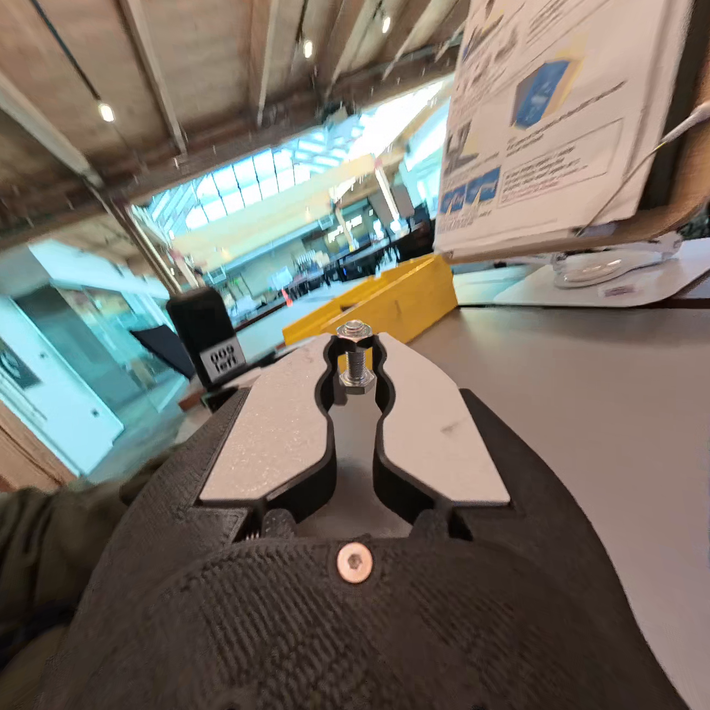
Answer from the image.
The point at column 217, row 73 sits 365cm from the camera.
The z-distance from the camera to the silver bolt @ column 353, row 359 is 15cm.
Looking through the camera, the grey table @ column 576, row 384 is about 25cm away.
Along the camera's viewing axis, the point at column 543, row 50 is 30cm out.
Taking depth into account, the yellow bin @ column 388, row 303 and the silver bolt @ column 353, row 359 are 34cm apart.
